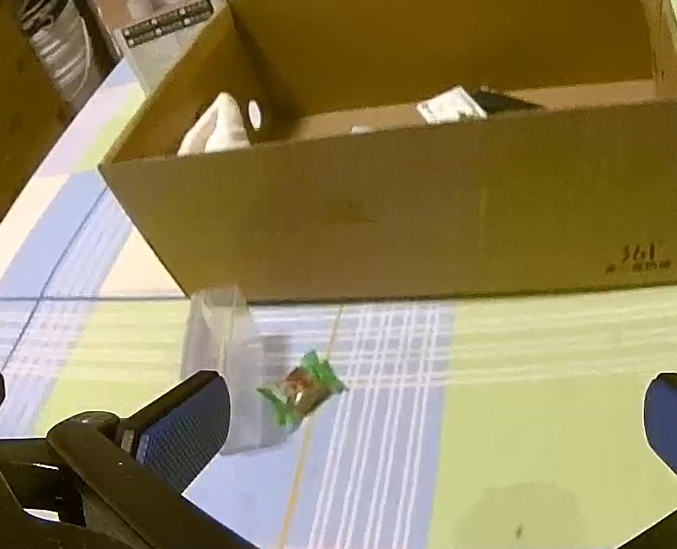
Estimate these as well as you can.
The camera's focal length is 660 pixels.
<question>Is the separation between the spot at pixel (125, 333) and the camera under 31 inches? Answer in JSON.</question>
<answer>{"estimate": true}</answer>
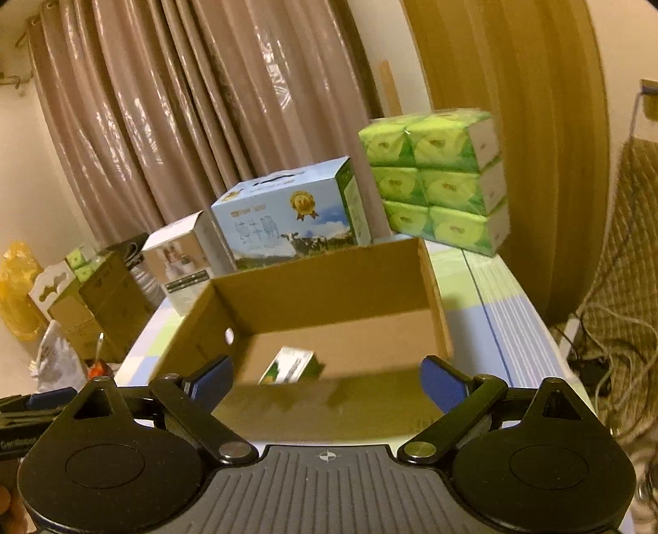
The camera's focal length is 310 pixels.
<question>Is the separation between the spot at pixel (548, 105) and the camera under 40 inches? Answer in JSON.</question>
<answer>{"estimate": true}</answer>
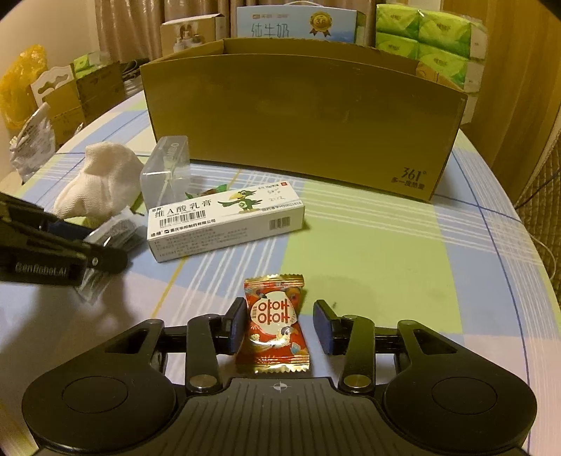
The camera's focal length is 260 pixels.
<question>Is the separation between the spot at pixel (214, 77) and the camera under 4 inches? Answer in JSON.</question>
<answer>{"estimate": false}</answer>
